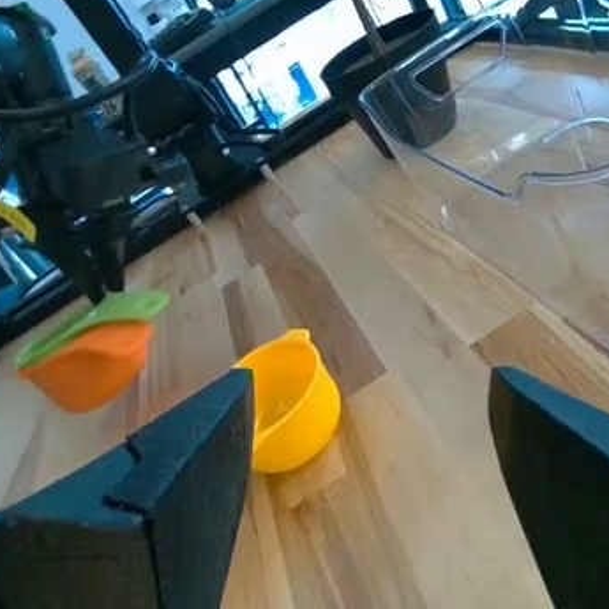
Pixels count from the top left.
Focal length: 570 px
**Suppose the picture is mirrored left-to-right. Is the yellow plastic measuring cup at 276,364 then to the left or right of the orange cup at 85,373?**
left

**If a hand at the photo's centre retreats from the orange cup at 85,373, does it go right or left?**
right

